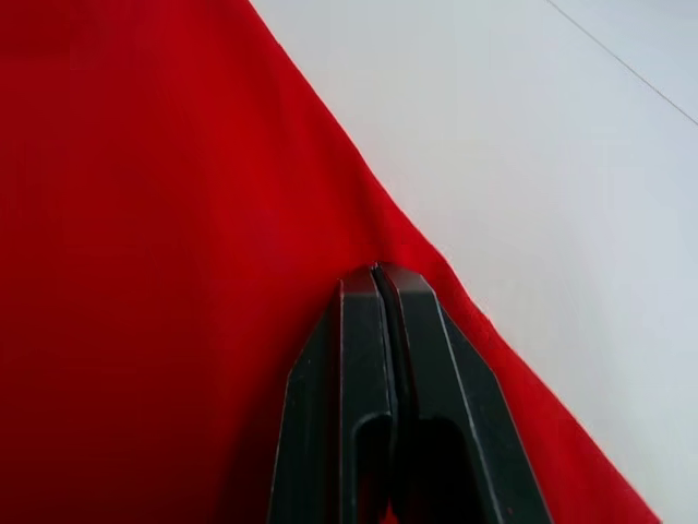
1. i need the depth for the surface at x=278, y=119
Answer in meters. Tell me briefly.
The camera is separated from the surface at x=278, y=119 by 0.114 meters.
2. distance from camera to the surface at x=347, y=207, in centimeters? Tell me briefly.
From the lens, the surface at x=347, y=207 is about 10.6 centimeters away.
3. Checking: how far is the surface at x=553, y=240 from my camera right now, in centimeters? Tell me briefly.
From where the picture was taken, the surface at x=553, y=240 is about 13.6 centimeters away.
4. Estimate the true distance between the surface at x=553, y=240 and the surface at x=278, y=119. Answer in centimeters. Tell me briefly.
Going straight from the surface at x=553, y=240 to the surface at x=278, y=119 covers 9.2 centimeters.
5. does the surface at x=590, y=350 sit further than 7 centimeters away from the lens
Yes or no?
Yes
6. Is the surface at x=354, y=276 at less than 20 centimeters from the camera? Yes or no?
Yes
